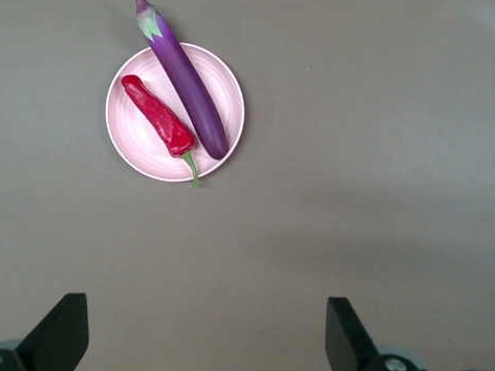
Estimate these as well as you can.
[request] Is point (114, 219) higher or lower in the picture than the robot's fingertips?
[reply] Higher.
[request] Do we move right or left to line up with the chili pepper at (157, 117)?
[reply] Left.
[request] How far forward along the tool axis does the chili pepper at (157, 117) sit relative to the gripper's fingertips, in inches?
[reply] ~16.1in.
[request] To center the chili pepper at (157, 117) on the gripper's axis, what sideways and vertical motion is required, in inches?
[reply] Left: 3.7in and up: 3.7in.
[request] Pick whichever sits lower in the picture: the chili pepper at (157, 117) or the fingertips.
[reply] The fingertips.
